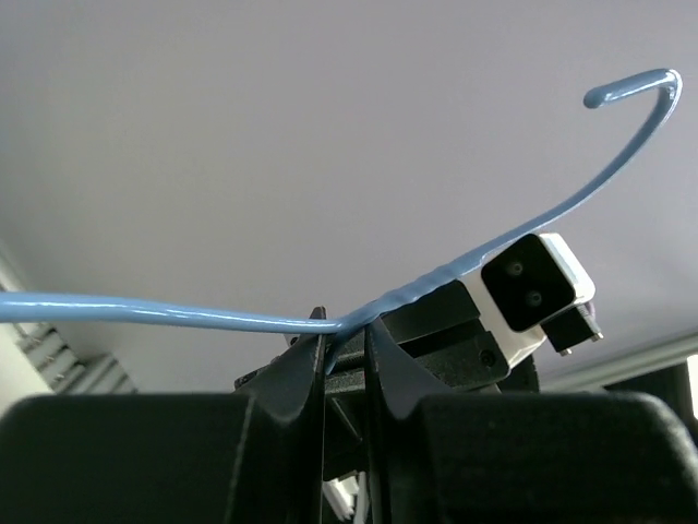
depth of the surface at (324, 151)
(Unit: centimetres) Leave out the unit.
52.9

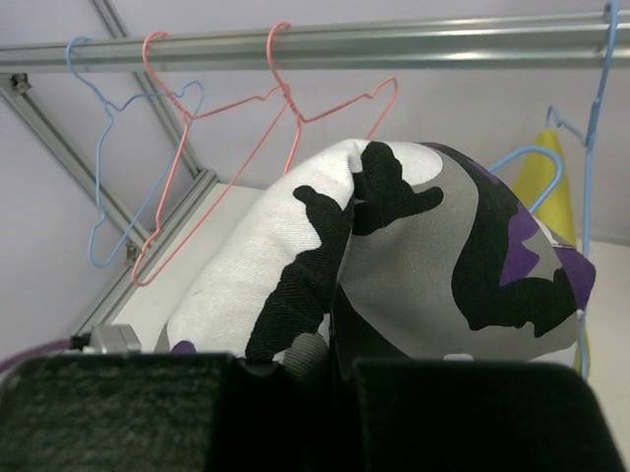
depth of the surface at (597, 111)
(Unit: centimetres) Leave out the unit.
29.1

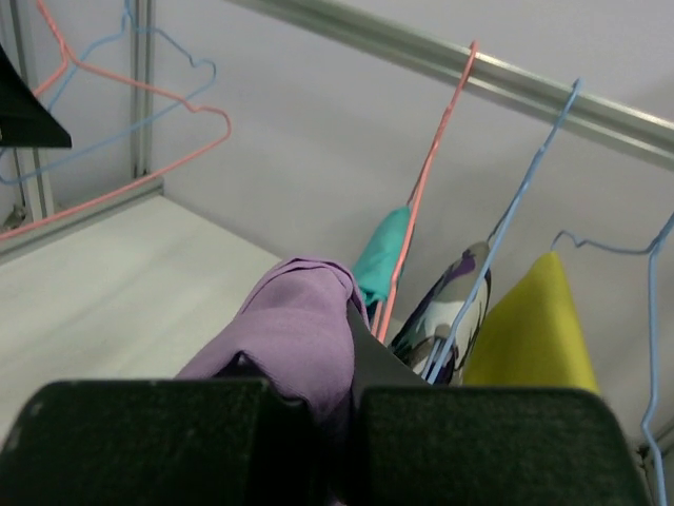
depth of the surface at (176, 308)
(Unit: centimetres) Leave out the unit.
69.5

